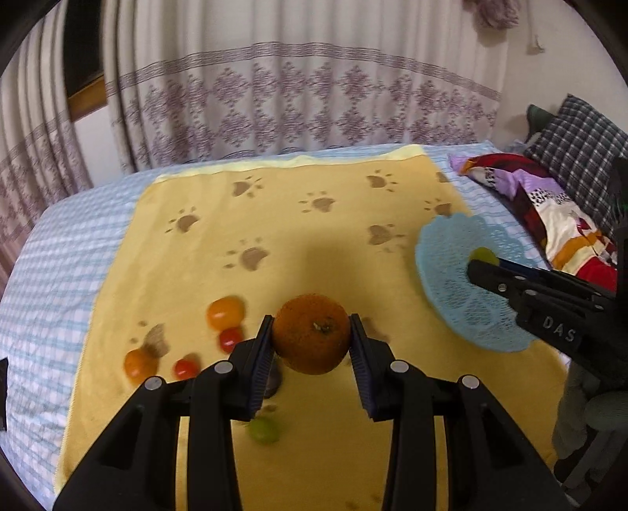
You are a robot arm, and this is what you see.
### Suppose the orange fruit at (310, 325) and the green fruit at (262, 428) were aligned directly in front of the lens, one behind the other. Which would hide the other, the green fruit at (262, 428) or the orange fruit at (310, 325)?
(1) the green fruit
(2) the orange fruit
2

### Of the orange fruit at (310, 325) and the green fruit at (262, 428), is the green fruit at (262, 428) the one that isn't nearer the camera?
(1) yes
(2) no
1

